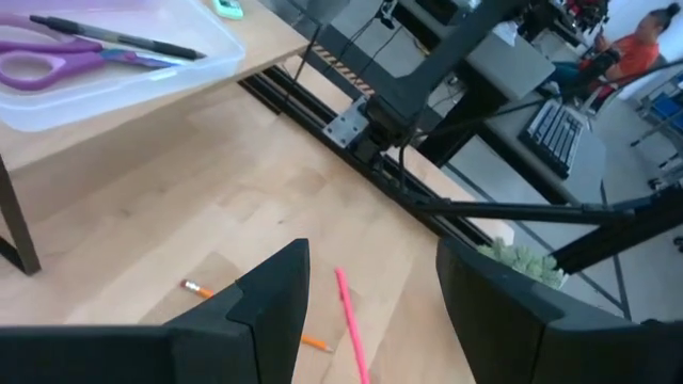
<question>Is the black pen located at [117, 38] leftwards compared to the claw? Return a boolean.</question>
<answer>True</answer>
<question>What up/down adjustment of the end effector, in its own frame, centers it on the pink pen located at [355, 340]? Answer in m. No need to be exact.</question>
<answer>The gripper should go 0.26 metres down.</answer>
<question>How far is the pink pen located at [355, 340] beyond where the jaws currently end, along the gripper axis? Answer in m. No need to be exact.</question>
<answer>Approximately 0.24 metres.</answer>
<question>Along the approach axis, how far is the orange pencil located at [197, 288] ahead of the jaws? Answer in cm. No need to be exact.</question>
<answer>That'd be 22 centimetres.</answer>
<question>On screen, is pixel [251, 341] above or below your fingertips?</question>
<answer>Pixel [251, 341] appears below the fingertips in the image.</answer>
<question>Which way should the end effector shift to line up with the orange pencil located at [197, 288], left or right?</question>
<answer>Left, I think.</answer>
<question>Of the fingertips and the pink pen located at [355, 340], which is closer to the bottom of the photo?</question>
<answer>The pink pen located at [355, 340] is nearer the bottom of the photo than the fingertips.</answer>
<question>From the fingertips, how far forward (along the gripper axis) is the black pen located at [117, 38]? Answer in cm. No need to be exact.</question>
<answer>24 centimetres.</answer>
